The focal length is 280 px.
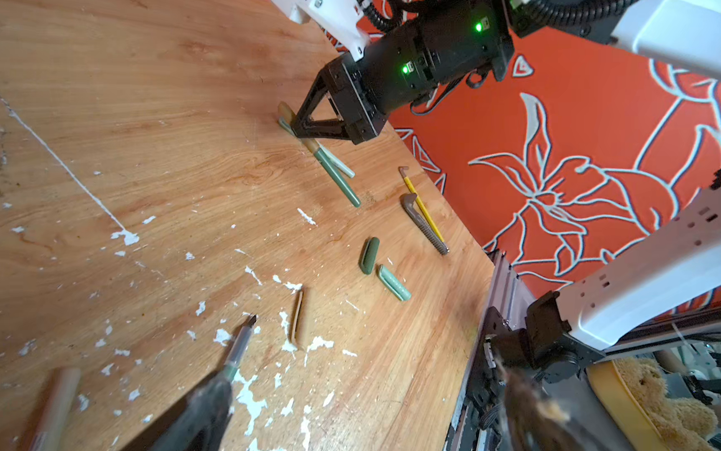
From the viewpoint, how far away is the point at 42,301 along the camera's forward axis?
0.184m

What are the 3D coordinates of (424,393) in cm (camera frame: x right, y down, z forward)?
(7.7, 18.8, 34.0)

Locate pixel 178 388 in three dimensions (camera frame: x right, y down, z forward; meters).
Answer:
(-0.131, 0.109, 0.204)

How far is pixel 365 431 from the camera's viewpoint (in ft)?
0.899

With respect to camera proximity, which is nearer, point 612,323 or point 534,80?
point 612,323

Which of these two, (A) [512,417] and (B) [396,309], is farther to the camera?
(B) [396,309]

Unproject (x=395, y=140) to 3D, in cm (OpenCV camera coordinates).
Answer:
(7.8, -17.7, 62.6)

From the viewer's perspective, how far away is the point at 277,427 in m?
0.231

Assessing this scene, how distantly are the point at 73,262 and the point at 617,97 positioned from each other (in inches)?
30.47

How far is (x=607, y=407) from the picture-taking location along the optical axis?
63.7 centimetres

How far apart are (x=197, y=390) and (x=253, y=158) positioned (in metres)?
0.303

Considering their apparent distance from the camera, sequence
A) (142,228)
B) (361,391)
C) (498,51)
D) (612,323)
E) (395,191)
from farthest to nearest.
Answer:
(395,191), (612,323), (361,391), (142,228), (498,51)

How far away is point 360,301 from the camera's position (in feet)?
1.137

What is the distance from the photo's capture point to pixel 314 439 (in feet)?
0.798

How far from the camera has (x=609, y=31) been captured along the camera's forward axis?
180 millimetres

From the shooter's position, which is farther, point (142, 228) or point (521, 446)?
point (142, 228)

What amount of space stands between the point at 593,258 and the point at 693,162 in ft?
0.735

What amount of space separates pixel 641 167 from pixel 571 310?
1.218ft

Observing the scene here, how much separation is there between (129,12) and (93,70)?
113 millimetres

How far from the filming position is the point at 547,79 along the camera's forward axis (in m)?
0.545

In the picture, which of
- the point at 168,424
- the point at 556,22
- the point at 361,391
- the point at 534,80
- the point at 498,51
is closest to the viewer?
the point at 168,424

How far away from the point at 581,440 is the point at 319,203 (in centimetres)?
34.6

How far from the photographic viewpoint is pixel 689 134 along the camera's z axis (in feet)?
1.553
